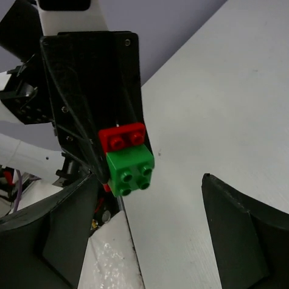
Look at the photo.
Q1. Give me the range from the camera to the red lego at (121, 137).
A1. 17.6cm

Q2. What is the true length of the red lego at (121, 137), not its size in pixels?
A2. 3.4cm

Q3. Please work out how wide the red lego at (121, 137) is.
A3. 1.7cm

